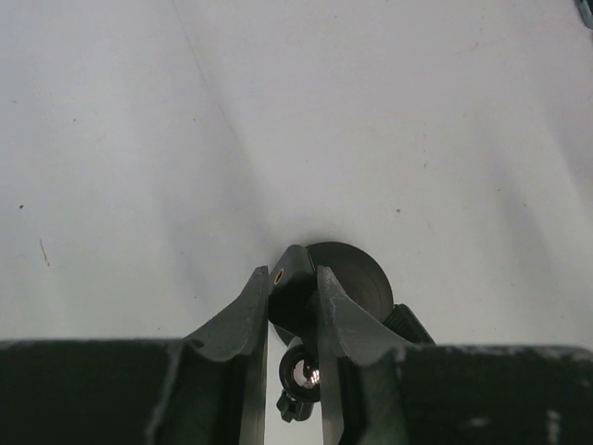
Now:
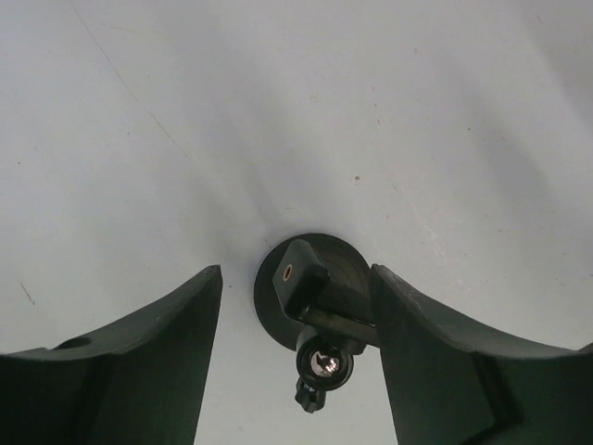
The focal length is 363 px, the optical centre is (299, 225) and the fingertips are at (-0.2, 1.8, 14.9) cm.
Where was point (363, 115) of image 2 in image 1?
[413, 156]
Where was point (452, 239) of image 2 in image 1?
[470, 283]
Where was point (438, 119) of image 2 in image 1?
[473, 175]
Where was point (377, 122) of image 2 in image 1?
[423, 166]
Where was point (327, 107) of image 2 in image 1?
[383, 141]
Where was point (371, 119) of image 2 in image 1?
[419, 161]
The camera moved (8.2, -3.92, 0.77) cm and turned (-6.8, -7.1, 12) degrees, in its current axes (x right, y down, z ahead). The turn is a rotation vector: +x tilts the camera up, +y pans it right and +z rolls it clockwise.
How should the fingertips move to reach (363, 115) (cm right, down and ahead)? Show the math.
In image 1: (413, 156)
Lens distortion: small
Without the rotation = (413, 156) rotated by (6.8, 7.1, -12) degrees = (446, 77)
Shift in x = 446 - 363 = 83 px
Pixels from centre = 446 - 299 = 147 px
Depth = (focal length * move right - pixels from centre * move ahead) / shift = (363 * 8.2 - 147 * 0.77) / 83 = (2976.6 - 113.19) / 83 = 2863.41 / 83 = 34.5 cm
Right of the camera = (x - centre x) * depth / focal length = (363 - 299) * 34.5 / 363 = 6.1 cm
Down from the camera = (y - centre y) * depth / focal length = (115 - 225) * 34.5 / 363 = -10.5 cm
From the fingertips = (right, down, depth) - fingertips = (6.1, -10.5, 34.5) - (-0.2, 1.8, 14.9) = (6.3, -12.3, 19.6) cm
Is that point where the fingertips would close? no
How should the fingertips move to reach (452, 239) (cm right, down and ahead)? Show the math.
In image 1: (470, 283)
Lens distortion: small
Without the rotation = (470, 283) rotated by (6.8, 7.1, -12) degrees = (532, 198)
Shift in x = 532 - 452 = 80 px
Pixels from centre = 532 - 299 = 233 px
Depth = (focal length * move right - pixels from centre * move ahead) / shift = (363 * 8.2 - 233 * 0.77) / 80 = (2976.6 - 179.41) / 80 = 2797.19 / 80 = 35.0 cm
Right of the camera = (x - centre x) * depth / focal length = (452 - 299) * 35.0 / 363 = 14.8 cm
Down from the camera = (y - centre y) * depth / focal length = (239 - 225) * 35.0 / 363 = 1.3 cm
From the fingertips = (right, down, depth) - fingertips = (14.8, 1.3, 35.0) - (-0.2, 1.8, 14.9) = (15.0, -0.5, 20.1) cm
Is that point where the fingertips would close? no
